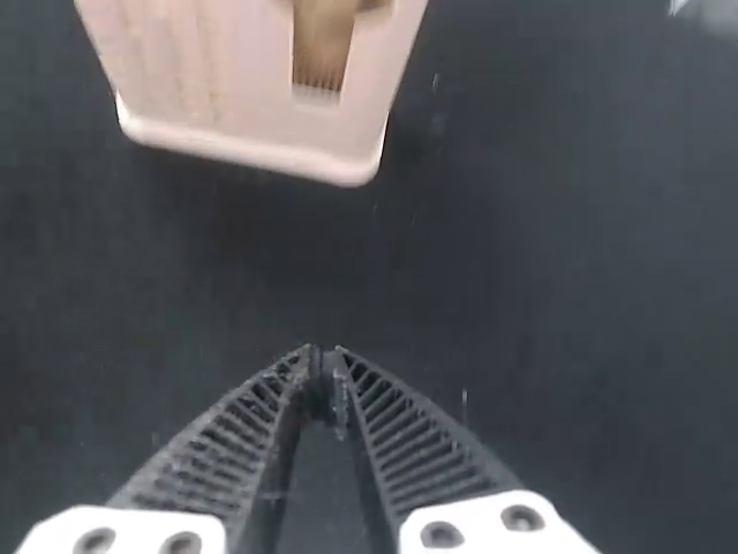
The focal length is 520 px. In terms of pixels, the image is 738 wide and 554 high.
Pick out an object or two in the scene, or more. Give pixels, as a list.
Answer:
- basket [260, 87]

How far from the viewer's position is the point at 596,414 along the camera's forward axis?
242 mm

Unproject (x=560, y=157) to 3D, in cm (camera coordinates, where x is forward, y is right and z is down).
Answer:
(28.6, 10.8, -6.1)

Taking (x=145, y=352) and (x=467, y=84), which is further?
(x=467, y=84)

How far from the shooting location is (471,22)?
312 millimetres

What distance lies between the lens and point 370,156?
0.869ft

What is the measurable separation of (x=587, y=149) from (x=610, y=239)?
0.054m

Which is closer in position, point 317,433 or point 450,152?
point 317,433

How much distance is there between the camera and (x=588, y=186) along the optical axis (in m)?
0.283

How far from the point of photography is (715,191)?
296 mm

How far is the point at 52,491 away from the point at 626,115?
33.8 centimetres

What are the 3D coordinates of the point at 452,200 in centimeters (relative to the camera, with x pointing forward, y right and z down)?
(26.8, 4.6, -3.6)

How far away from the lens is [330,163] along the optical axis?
263 millimetres

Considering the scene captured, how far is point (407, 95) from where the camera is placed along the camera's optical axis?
0.286 meters

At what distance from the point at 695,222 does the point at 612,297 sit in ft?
0.235

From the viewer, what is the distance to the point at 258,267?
24.2 centimetres

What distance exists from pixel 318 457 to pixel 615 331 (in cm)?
15.5
